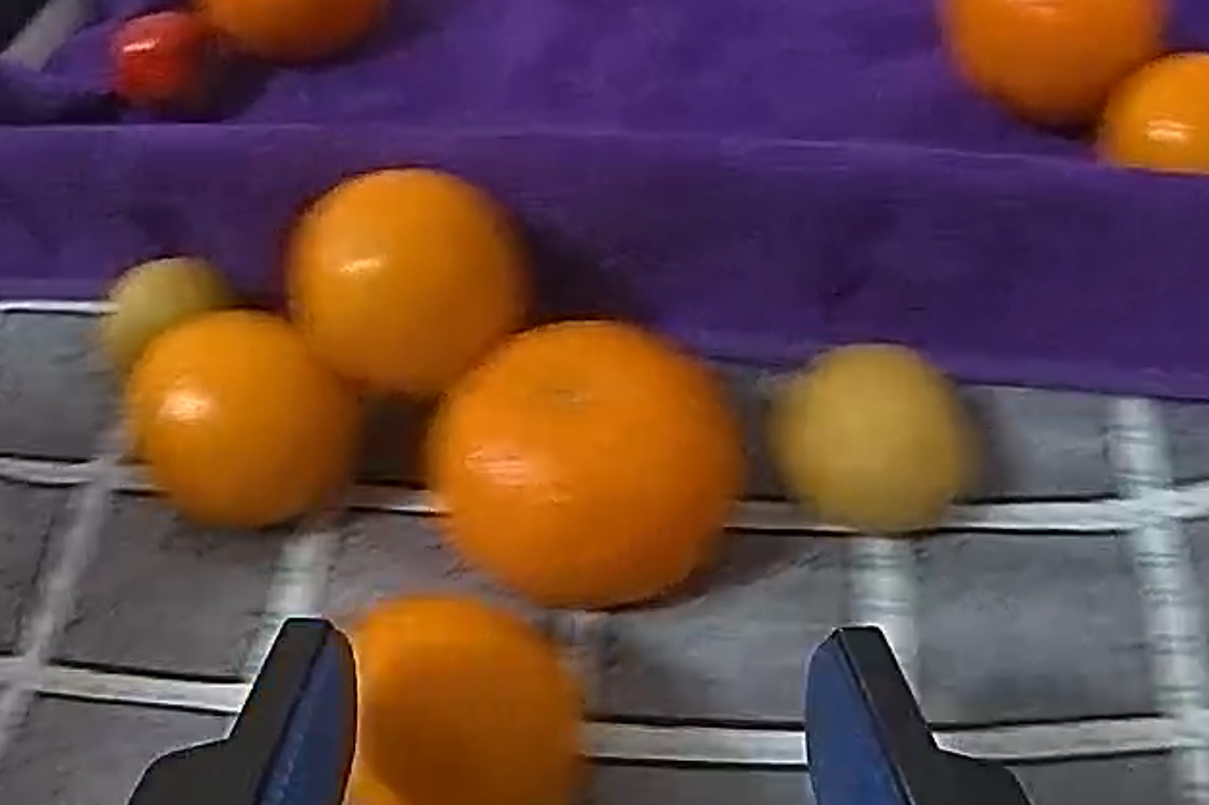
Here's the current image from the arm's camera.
Relative to the small red fruit located at (163, 51), does the orange located at (580, 462) belong to the background or the foreground of the shot?
[A] the foreground [B] the background
A
Suppose the gripper picks items starting from the bottom of the frame and working up. Which of the small red fruit located at (163, 51) or the orange located at (580, 462) does it pick first?
[A] the orange [B] the small red fruit
A
If the orange located at (580, 462) were picked up and set down right beside the small red fruit located at (163, 51), would it have moved mostly toward the camera or away from the camera?
[A] away from the camera [B] toward the camera
A
When handing tools across in bottom-to-top image order, which of the small red fruit located at (163, 51) or the orange located at (580, 462) passes over first?
[A] the small red fruit [B] the orange
B
If I push the small red fruit located at (163, 51) from its right side, will it move toward the centre or away from the centre of the photo?
[A] away from the centre [B] toward the centre
A
